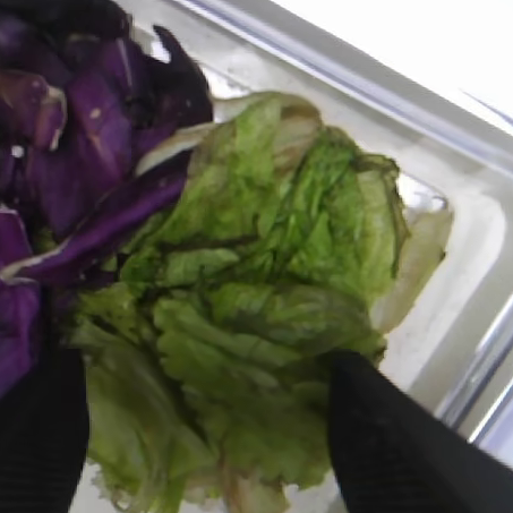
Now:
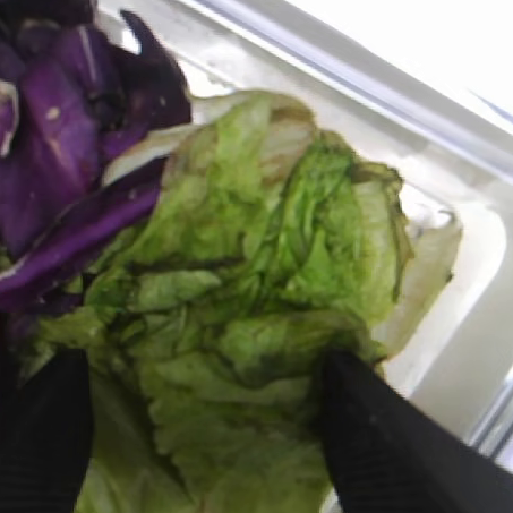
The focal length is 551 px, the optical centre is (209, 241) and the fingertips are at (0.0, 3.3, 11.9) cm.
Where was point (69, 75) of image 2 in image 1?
[109, 81]
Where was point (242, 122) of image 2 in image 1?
[257, 119]
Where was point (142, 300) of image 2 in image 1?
[169, 276]
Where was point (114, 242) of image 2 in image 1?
[145, 226]
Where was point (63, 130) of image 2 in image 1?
[104, 128]
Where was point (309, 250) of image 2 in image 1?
[312, 228]
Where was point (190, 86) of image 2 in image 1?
[212, 89]
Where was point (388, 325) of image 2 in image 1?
[388, 300]
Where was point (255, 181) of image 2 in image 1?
[268, 170]
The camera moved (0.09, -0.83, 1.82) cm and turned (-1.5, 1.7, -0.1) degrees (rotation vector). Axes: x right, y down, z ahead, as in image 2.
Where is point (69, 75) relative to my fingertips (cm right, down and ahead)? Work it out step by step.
Match in image 1: (109, 81)
Lens distortion: small
Corrected for the turn = (109, 81) rotated by (1.5, -1.7, 0.1) degrees = (91, 64)
Shift in x = 91 - 69 = 22 px
Pixels from centre = 91 - 209 = -118 px
Depth = (focal length * move right - pixels from centre * move ahead) / shift = (551 * 0.09 - (-118) * 1.82) / 22 = (49.59 - (-214.76)) / 22 = 264.35 / 22 = 12.0 cm
Right of the camera = (x - centre x) * depth / focal length = (69 - 209) * 12.0 / 551 = -3.0 cm
Down from the camera = (y - centre y) * depth / focal length = (75 - 241) * 12.0 / 551 = -3.6 cm
Offset = (right, down, depth) - fingertips = (-3.0, -3.6, 12.0) - (0.0, 3.3, 11.9) = (-3.0, -6.9, 0.1) cm
Between the fingers? no
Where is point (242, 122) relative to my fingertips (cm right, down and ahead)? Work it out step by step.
Match in image 1: (257, 119)
Lens distortion: small
Corrected for the turn = (257, 119) rotated by (1.5, -1.7, 0.1) degrees = (241, 104)
Shift in y = 104 - 122 = -18 px
Pixels from centre = 104 - 241 = -137 px
Depth = (focal length * move down - pixels from centre * move ahead) / shift = (551 * (-0.83) - (-137) * 1.82) / (-18) = (-457.33 - (-249.34)) / (-18) = -207.99 / (-18) = 11.6 cm
Right of the camera = (x - centre x) * depth / focal length = (242 - 209) * 11.6 / 551 = 0.7 cm
Down from the camera = (y - centre y) * depth / focal length = (122 - 241) * 11.6 / 551 = -2.5 cm
Offset = (right, down, depth) - fingertips = (0.7, -2.5, 11.6) - (0.0, 3.3, 11.9) = (0.7, -5.8, -0.3) cm
Between the fingers? no
